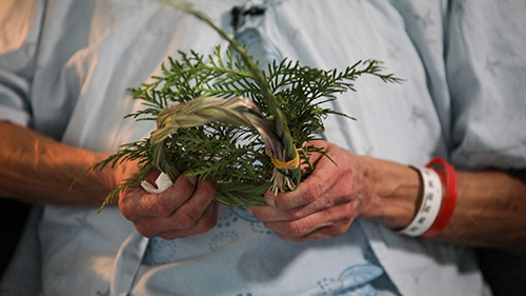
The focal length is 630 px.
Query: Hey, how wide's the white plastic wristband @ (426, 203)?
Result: 1.8 centimeters
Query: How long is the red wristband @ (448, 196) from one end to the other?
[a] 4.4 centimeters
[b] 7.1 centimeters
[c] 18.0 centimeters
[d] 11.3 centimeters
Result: [b]
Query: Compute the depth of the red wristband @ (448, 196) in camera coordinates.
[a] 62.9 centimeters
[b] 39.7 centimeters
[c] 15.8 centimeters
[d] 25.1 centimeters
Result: [a]
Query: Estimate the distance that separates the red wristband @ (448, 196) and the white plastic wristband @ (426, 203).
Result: 2.3 centimeters
